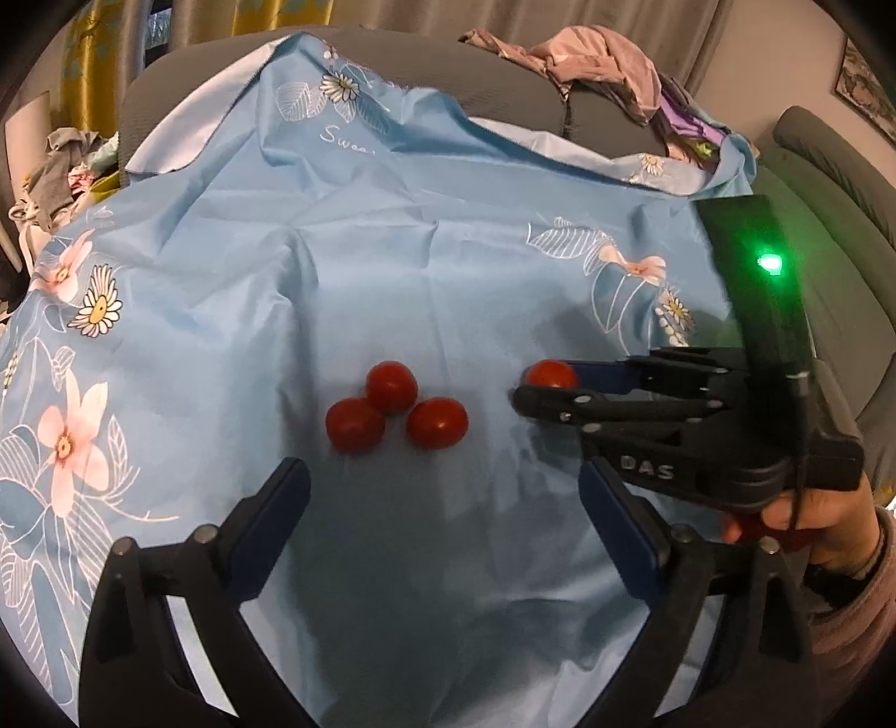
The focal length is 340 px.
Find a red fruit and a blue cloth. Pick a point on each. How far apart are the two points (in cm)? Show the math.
Red fruit: pixel (437, 423), depth ≈ 15.8 cm
Blue cloth: pixel (350, 225), depth ≈ 22.0 cm
Difference across the image ≈ 14.1 cm
Depth difference = 22.0 - 15.8 = 6.2 cm
Straight-line distance = √(difference across the image² + depth difference²) = √(14.1² + 6.2²) = 15.4 cm
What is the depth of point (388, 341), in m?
0.205
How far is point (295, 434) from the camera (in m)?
0.134
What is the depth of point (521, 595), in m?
0.129
